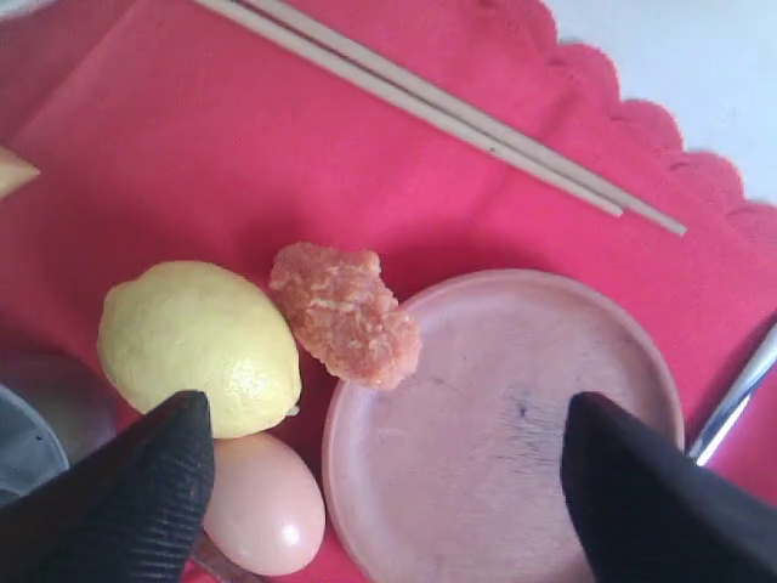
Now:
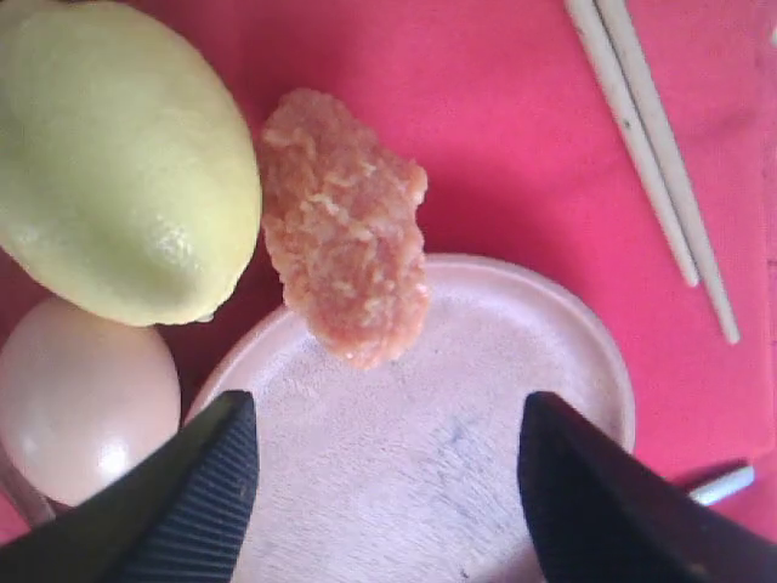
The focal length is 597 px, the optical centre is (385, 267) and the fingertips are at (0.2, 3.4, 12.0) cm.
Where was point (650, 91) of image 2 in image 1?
[493, 123]
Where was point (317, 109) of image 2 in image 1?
[294, 254]
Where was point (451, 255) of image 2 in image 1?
[424, 291]
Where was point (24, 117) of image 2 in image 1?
[139, 344]
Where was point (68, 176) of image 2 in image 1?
[171, 364]
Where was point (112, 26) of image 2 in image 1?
[160, 276]
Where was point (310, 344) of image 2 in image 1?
[375, 398]
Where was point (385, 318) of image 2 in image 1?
[386, 348]
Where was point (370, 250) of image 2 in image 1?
[357, 314]
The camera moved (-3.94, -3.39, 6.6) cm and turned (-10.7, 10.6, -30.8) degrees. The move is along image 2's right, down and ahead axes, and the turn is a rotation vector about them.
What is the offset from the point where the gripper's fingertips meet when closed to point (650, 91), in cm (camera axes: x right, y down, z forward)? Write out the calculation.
In image 1: (493, 123)
Lens distortion: small
With the camera's turn undone = (493, 123) rotated by (10.7, -10.6, 30.8) degrees = (479, 60)
Shift in x = 479 − 650 = -171 px
Pixels from centre = 479 − 385 = 94 px
Depth = (focal length × move right − pixels from centre × move ahead) ÷ shift = (597 × (-3.94) − 94 × 6.6) ÷ (-171) = (-2352.18 − 620.4) ÷ (-171) = -2972.58 ÷ (-171) = 17.4 cm
Right of the camera = (x − centre x) × depth ÷ focal length = (650 − 385) × 17.4 ÷ 597 = 7.7 cm
Down from the camera = (y − centre y) × depth ÷ focal length = (91 − 267) × 17.4 ÷ 597 = -5.1 cm
From the fingertips = (right, down, depth) − fingertips = (7.7, -5.1, 17.4) − (0.2, 3.4, 12.0) = (7.5, -8.5, 5.4) cm
Between the fingers? no
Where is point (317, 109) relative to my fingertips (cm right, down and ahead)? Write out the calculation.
In image 1: (294, 254)
Lens distortion: small
With the camera's turn undone = (294, 254) rotated by (10.7, -10.6, 30.8) degrees = (229, 63)
Shift in x = 229 − 317 = -88 px
Pixels from centre = 229 − 385 = -156 px
Depth = (focal length × move right − pixels from centre × move ahead) ÷ shift = (597 × (-3.94) − (-156) × 6.6) ÷ (-88) = (-2352.18 − (-1029.6)) ÷ (-88) = -1322.58 ÷ (-88) = 15.0 cm
Right of the camera = (x − centre x) × depth ÷ focal length = (317 − 385) × 15.0 ÷ 597 = -1.7 cm
Down from the camera = (y − centre y) × depth ÷ focal length = (109 − 267) × 15.0 ÷ 597 = -4.0 cm
From the fingertips = (right, down, depth) − fingertips = (-1.7, -4.0, 15.0) − (0.2, 3.4, 12.0) = (-1.9, -7.4, 3.0) cm
Between the fingers? no
